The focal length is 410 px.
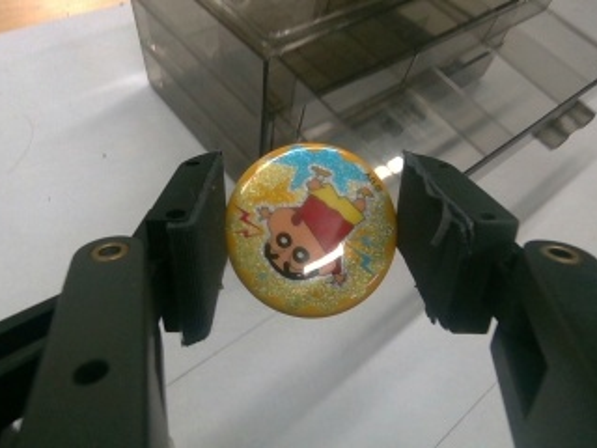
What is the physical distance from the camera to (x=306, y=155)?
0.09m

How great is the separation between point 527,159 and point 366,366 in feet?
0.66

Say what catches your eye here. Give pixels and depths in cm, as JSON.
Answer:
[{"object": "round badge", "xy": [312, 228], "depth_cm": 9.2}]

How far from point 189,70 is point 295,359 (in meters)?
0.17

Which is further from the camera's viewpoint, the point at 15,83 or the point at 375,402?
the point at 15,83

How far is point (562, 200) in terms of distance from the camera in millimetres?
282

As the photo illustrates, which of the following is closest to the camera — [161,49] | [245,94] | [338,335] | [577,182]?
[245,94]

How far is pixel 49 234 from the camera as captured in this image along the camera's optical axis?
0.22m

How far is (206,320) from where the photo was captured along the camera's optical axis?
0.274ft

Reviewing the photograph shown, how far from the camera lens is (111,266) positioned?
71 millimetres

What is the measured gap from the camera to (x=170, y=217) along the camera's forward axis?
81 mm

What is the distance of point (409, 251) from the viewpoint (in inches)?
4.01

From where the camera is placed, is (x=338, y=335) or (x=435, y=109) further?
(x=435, y=109)

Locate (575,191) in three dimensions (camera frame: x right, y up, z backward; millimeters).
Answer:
(194, 23, -288)

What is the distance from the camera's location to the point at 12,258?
0.674 ft

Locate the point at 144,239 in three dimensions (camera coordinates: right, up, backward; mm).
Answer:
(-31, -3, -80)

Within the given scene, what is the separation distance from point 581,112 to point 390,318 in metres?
0.14
